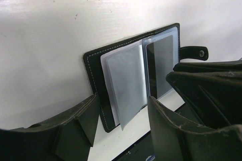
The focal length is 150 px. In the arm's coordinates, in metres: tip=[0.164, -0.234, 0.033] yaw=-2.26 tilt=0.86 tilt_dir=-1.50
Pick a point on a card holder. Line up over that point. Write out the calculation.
Card holder: pixel (97, 70)
Spot straight below the gripper: (112, 92)
Gap right in the picture ≈ -0.015 m
Gap up in the picture ≈ 0.028 m
Picture right, in the arm's axes = (cos(yaw), sin(yaw)) = (cos(-2.26), sin(-2.26)) = (-0.636, -0.772)
Picture up, in the arm's axes = (-sin(yaw), cos(yaw)) = (0.772, -0.636)
Move = gap right × picture right + gap up × picture up = -0.015 × (-0.636, -0.772) + 0.028 × (0.772, -0.636) = (0.031, -0.006) m
New position = tip + move = (0.164, -0.234) + (0.031, -0.006) = (0.195, -0.240) m
Distance to move = √(0.031² + (-0.006)²) = 0.032 m
Lined up to begin with (within 0.02 m)? 0.032 ≥ 0.02, so no
